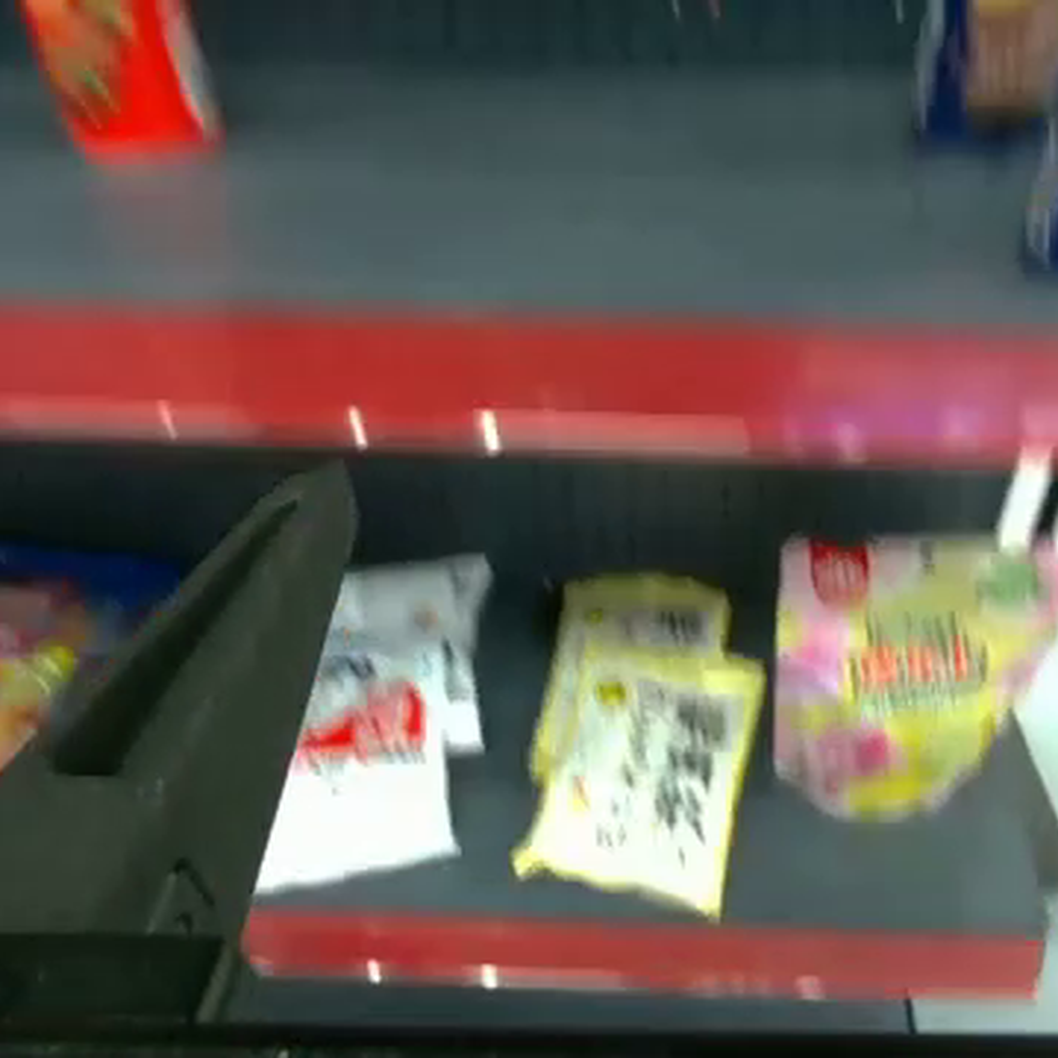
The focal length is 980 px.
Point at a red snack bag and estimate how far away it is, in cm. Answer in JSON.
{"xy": [116, 48], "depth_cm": 41.2}
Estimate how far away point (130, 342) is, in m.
0.317
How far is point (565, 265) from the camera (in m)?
0.346
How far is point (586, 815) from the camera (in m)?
0.634
